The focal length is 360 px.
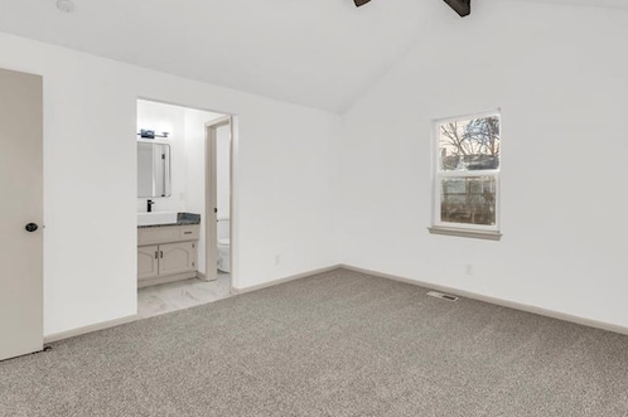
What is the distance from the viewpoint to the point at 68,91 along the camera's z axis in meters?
3.03

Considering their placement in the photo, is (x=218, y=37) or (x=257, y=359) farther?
(x=218, y=37)

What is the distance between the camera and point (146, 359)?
2.71m

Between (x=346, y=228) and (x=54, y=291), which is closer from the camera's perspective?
(x=54, y=291)

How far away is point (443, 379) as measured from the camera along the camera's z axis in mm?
2303

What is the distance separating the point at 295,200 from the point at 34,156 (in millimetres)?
2692

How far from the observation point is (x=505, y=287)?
11.9ft

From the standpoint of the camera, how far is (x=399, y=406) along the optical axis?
2.05 metres

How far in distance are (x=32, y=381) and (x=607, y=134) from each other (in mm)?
4615

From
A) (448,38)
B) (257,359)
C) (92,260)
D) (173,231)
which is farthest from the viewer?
(173,231)

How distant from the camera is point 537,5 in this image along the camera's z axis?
321 cm

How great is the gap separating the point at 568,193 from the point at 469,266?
125 cm

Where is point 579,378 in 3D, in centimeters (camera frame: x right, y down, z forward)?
(171, 109, 224)

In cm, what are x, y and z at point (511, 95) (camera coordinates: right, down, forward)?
(201, -115, 346)

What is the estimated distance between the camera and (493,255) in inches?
146

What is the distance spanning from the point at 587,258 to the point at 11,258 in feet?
15.1

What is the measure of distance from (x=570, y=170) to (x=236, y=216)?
344 centimetres

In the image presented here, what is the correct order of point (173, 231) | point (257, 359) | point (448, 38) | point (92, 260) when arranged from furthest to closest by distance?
point (173, 231)
point (448, 38)
point (92, 260)
point (257, 359)

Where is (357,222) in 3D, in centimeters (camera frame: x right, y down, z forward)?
(64, 19, 513)

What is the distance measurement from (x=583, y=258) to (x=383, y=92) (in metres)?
2.95

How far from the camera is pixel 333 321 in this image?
333 cm

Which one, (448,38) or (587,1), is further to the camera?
(448,38)

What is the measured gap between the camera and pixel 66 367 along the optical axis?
2643 mm
